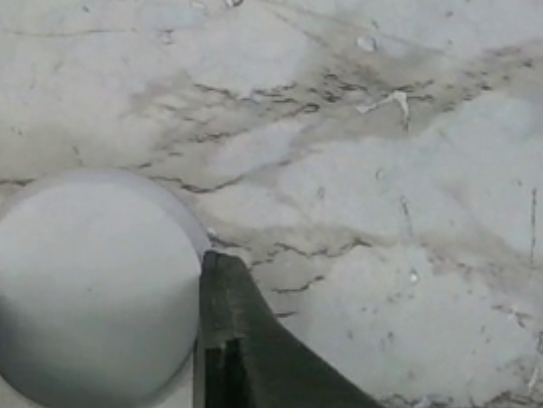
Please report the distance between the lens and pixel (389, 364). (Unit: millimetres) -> 237
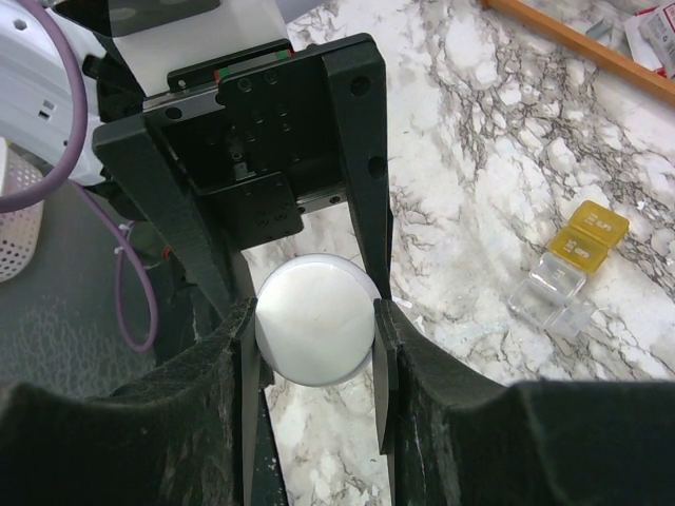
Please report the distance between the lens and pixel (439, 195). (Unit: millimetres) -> 435
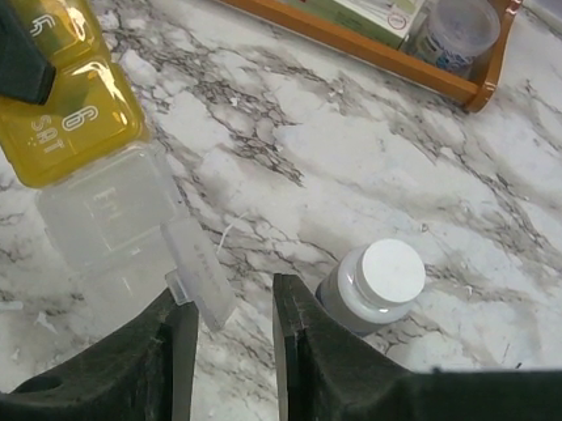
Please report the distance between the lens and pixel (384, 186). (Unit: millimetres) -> 421
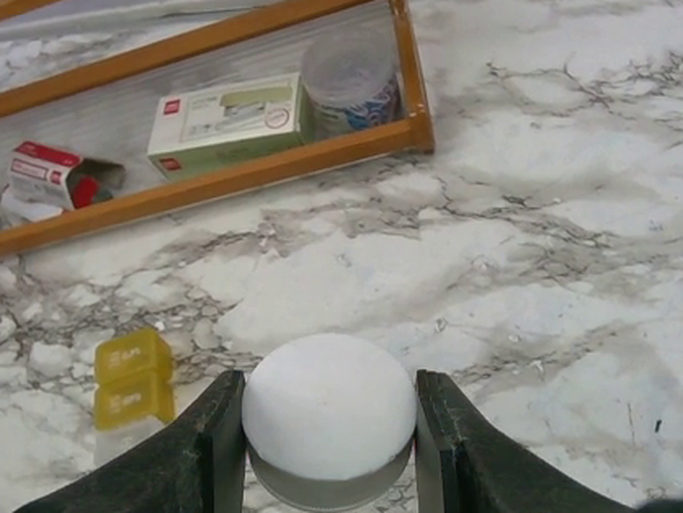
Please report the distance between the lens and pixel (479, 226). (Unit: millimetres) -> 386
